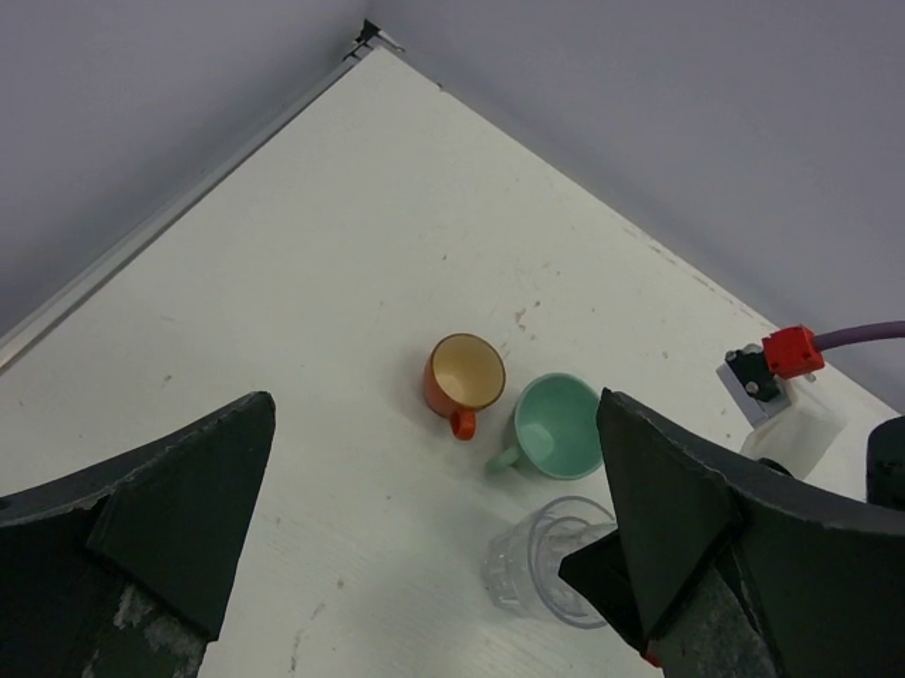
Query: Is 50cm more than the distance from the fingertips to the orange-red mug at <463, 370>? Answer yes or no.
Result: Yes.
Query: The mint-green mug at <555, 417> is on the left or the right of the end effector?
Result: Right.
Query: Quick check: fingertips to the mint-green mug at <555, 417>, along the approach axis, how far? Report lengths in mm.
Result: 197mm.
